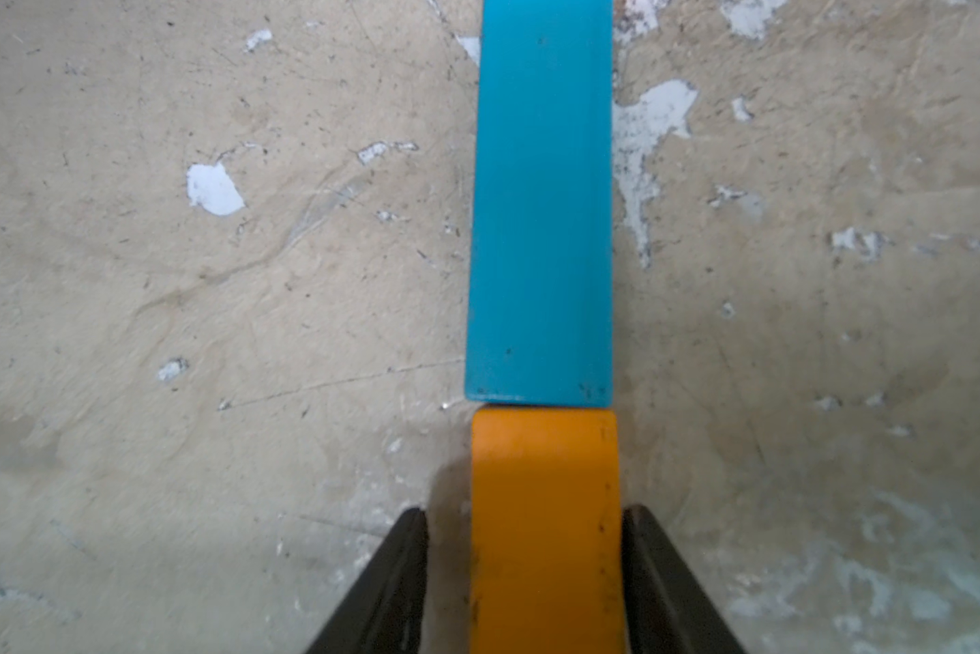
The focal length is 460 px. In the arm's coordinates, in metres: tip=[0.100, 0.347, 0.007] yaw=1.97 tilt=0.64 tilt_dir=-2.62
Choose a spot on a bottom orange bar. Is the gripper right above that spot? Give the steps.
Bottom orange bar: at (546, 537)
Spot straight below the gripper: (522, 536)
Offset right in the image ≈ 0.004 m
Offset up in the image ≈ 0.003 m
Image right, in the arm's axes = (cos(yaw), sin(yaw)) = (cos(1.97), sin(1.97)) = (-0.389, 0.921)
Image up, in the arm's axes = (-sin(yaw), cos(yaw)) = (-0.921, -0.389)
Move = offset right * image right + offset up * image up = 0.004 * (-0.389, 0.921) + 0.003 * (-0.921, -0.389) = (-0.004, 0.003) m
New position = tip + move = (0.100, 0.347) + (-0.004, 0.003) = (0.096, 0.350) m
Length of the move = sqrt((-0.004)^2 + 0.003^2) = 0.005 m
Lined up (within 0.02 m)? 0.005 < 0.02, so yes
